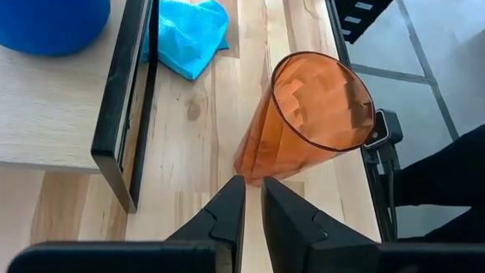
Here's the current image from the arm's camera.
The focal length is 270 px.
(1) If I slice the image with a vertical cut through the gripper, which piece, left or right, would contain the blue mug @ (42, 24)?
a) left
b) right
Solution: a
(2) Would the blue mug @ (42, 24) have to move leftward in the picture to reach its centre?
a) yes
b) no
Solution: b
